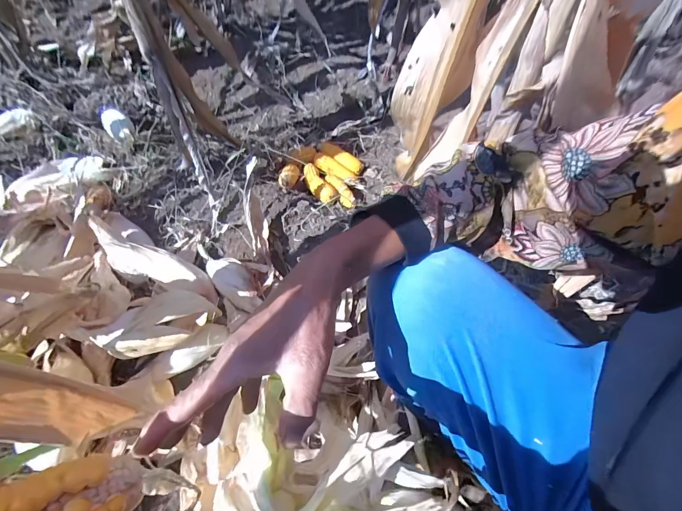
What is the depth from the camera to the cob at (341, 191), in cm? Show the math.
Opposite edges: (328, 174), (351, 208)
Physical span parallel to the image plane ≈ 10.6 cm
Span in the image = √((351 − 328)² + (208 − 174)²) = 41 px
Focal length ≈ 330 px
Distance = focal length × physical span ÷ span in the image = 330 × 10.6 ÷ 41 = 85.3 cm
